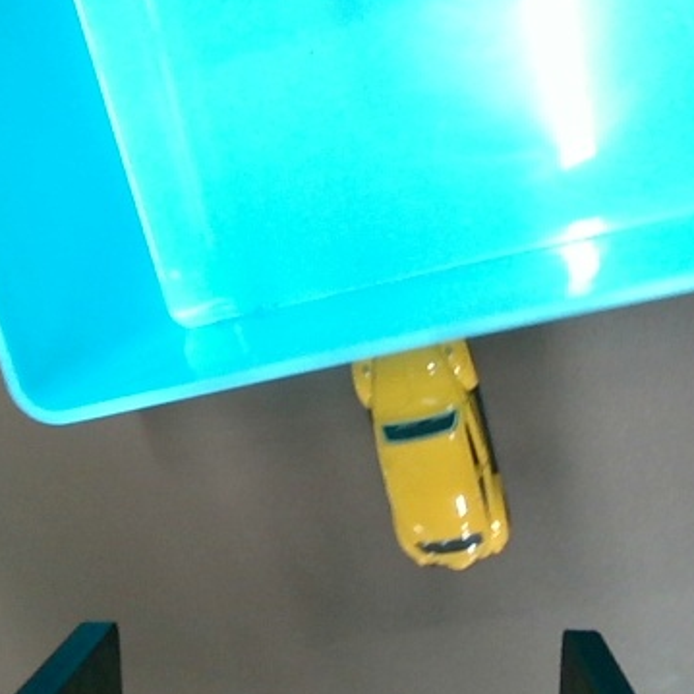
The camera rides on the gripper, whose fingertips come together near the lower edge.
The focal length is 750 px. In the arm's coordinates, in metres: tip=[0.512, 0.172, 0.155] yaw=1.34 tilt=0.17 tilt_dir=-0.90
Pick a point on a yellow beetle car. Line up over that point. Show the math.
Yellow beetle car: at (432, 459)
Going straight down, the gripper lands at: (397, 474)
Offset right in the image ≈ 0.014 m
Offset up in the image ≈ 0.006 m
Image right, in the arm's axes = (cos(yaw), sin(yaw)) = (cos(1.34), sin(1.34)) = (0.229, 0.973)
Image up, in the arm's axes = (-sin(yaw), cos(yaw)) = (-0.973, 0.229)
Move = offset right × image right + offset up × image up = 0.014 × (0.229, 0.973) + 0.006 × (-0.973, 0.229) = (-0.003, 0.015) m
Target = tip + move = (0.512, 0.172) + (-0.003, 0.015) = (0.509, 0.187) m
Length of the move = √((-0.003)² + 0.015²) = 0.015 m
Lined up to begin with (within 0.02 m)? 0.015 < 0.02, so yes
